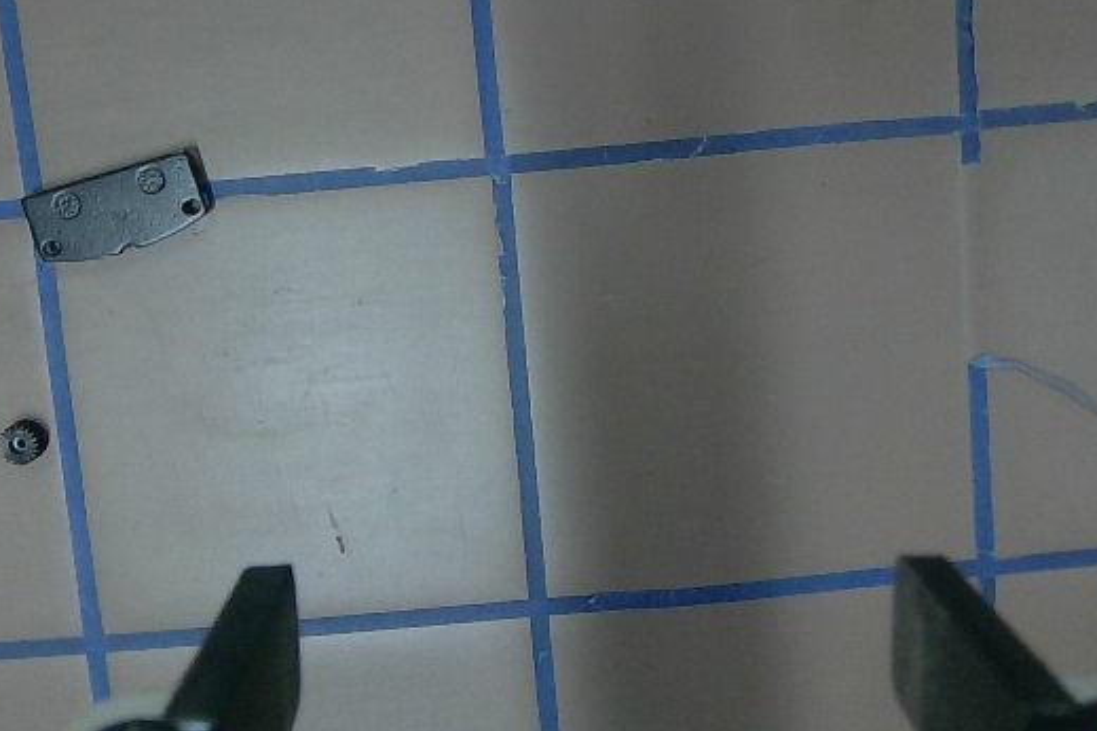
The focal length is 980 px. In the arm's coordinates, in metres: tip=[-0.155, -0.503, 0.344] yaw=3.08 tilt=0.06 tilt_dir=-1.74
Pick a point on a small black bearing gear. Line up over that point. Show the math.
Small black bearing gear: pixel (26, 438)
Spot straight below the gripper: (538, 302)
Gap right in the picture ≈ -0.269 m
Gap up in the picture ≈ -0.066 m
Picture right, in the arm's axes = (cos(yaw), sin(yaw)) = (cos(3.08), sin(3.08)) = (-0.998, 0.062)
Picture up, in the arm's axes = (-sin(yaw), cos(yaw)) = (-0.062, -0.998)
Move = gap right · picture right + gap up · picture up = -0.269 · (-0.998, 0.062) + (-0.066) · (-0.062, -0.998) = (0.273, 0.049) m
Goal = tip + move = (-0.155, -0.503) + (0.273, 0.049) = (0.118, -0.454) m
Length of the move = √(0.273² + 0.049²) = 0.277 m
Already lined up (within 0.02 m)? 0.277 ≥ 0.02, so no
